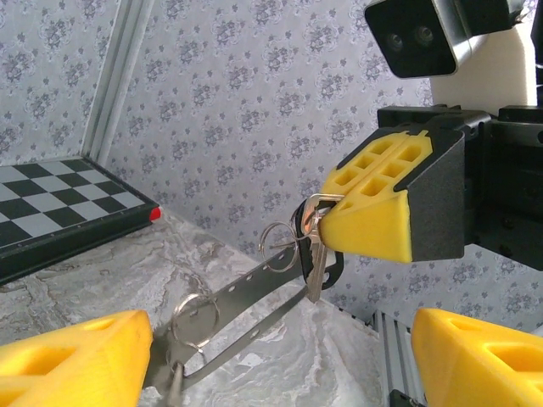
> i need the depth for the spot at (180, 275)
In millimetres, please. A rough figure will do. Tell me briefly.
Roughly 525 mm.
> Out of the spot at (361, 361) and the spot at (461, 361), which one is the farther away? Answer in a sentence.
The spot at (361, 361) is the farther one.
> How far into the scene is the spot at (229, 208), counting from the camera (millimetres)? A rough figure will do. Answer in a sentence.
I'd say 741 mm.
> Please compare the spot at (317, 103) and the spot at (282, 380) and say which is nearer to the camera. Tell me briefly.
the spot at (282, 380)
> Distance of the spot at (388, 58) from the lens (millimetres)? A rough figure will do. Tell me briefly.
Approximately 171 mm.
> For the log: distance between the spot at (461, 361) and the spot at (361, 361) (millimetres)? A rough figure will do. Tell me briefly.
About 532 mm.
